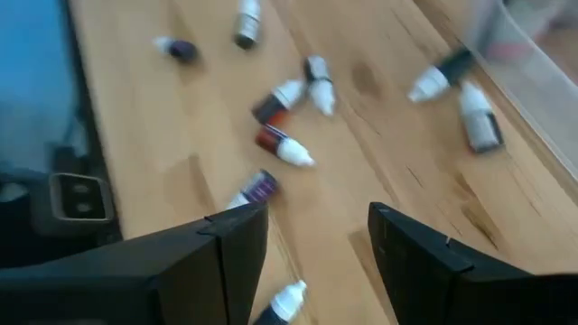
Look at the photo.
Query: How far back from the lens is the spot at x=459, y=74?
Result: 20.1 cm
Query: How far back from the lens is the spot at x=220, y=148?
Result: 25.6 cm
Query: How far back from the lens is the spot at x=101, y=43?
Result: 33.5 cm
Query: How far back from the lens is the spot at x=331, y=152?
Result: 22.5 cm
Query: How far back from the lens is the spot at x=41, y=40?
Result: 37.1 cm
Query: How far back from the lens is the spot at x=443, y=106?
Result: 20.9 cm
